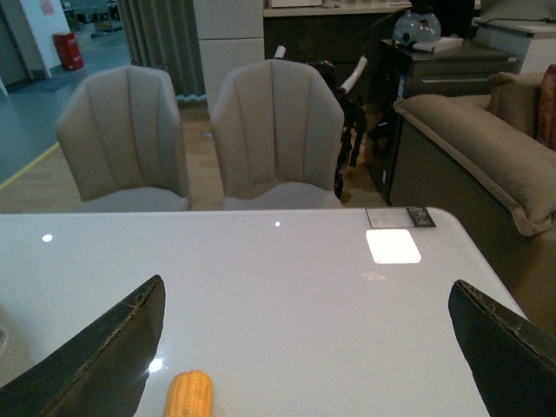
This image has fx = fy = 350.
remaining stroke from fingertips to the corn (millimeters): 150
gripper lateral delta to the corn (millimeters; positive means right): -105
